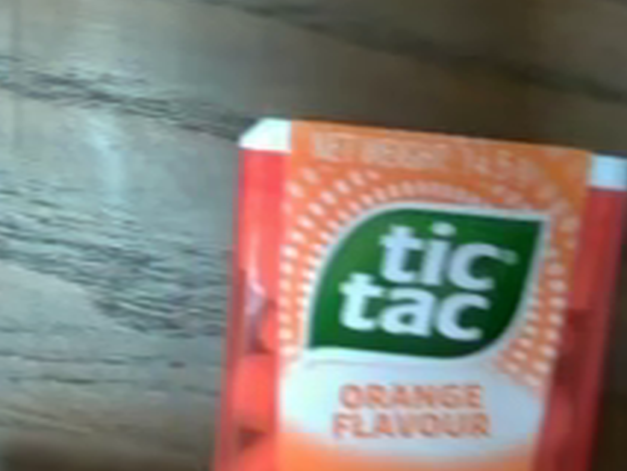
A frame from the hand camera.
Q1. Find the distance between the orange box at 404,451 and the camera. In centimeters, please.
A1. Roughly 9.4 cm

Q2. Find the distance between point 166,101 and the camera. In centimeters, please.
A2. Roughly 10.7 cm

Q3. Find the distance between point 148,384 and the camera. In centimeters, please.
A3. Roughly 10.9 cm

Q4. Find the distance between point 133,189 and the camera. In centimeters, please.
A4. Roughly 10.8 cm

